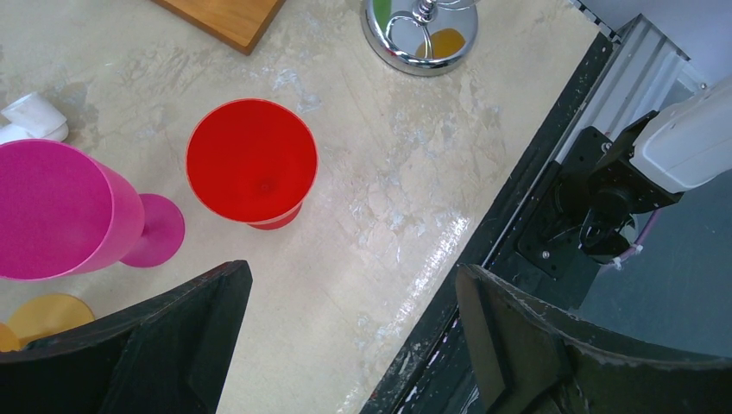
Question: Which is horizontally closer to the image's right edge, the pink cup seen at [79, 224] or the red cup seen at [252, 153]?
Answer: The red cup

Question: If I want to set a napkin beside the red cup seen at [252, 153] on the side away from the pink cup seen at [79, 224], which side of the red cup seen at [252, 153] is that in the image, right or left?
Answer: Right

